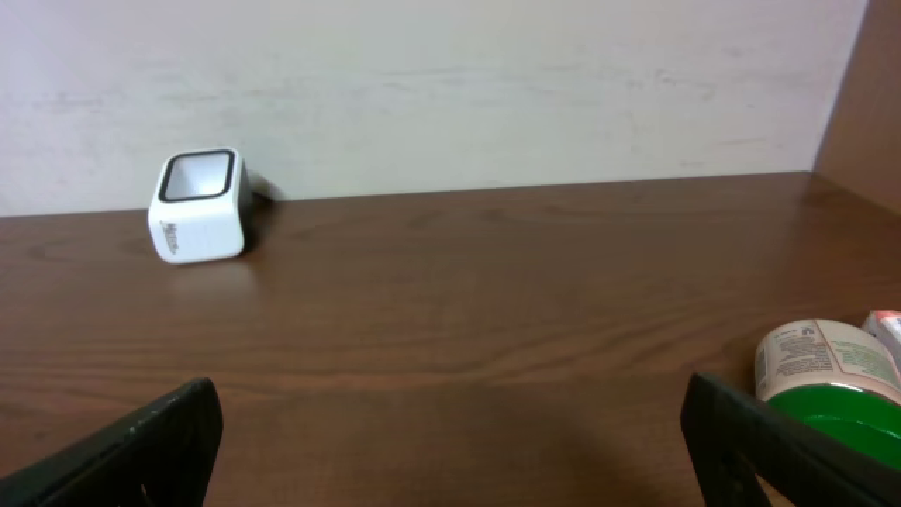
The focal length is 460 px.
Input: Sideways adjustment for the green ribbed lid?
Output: 19.8 cm to the right.
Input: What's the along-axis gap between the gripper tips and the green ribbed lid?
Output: ~9.8 cm.
